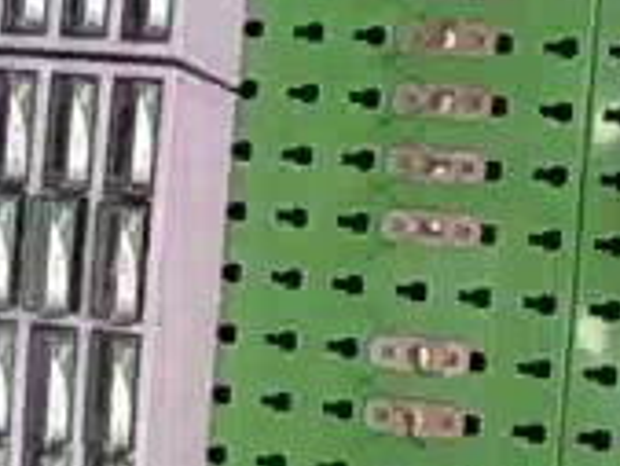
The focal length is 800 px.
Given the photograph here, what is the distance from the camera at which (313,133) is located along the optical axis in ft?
2.078

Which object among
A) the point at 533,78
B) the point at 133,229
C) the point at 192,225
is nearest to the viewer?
the point at 133,229

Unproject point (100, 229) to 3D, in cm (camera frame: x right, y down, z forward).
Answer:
(-13.0, -0.3, 49.6)

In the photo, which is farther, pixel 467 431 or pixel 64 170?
pixel 467 431

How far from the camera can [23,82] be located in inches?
19.82

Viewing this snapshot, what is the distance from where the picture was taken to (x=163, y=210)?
49.6 centimetres

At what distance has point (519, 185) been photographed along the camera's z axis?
0.610 meters

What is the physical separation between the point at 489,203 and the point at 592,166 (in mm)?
83

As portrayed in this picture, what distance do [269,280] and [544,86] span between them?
0.265m

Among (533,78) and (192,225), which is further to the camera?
(533,78)

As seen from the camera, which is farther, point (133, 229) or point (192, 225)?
point (192, 225)

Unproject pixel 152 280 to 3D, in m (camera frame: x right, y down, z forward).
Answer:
(-0.098, 0.029, 0.497)

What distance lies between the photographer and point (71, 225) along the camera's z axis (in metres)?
0.490

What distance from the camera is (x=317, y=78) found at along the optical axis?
0.631 m

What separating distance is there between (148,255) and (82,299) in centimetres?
5.1

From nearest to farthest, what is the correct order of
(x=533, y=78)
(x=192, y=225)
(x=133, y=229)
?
(x=133, y=229)
(x=192, y=225)
(x=533, y=78)

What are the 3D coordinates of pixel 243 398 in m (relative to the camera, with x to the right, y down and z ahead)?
(-0.053, 0.132, 0.651)

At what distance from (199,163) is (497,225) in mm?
232

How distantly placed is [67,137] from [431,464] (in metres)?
0.368

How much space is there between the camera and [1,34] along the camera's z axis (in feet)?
1.676

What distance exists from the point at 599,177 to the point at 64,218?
0.395 metres

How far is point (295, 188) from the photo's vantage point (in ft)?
2.091

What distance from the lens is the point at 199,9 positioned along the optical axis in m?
0.529
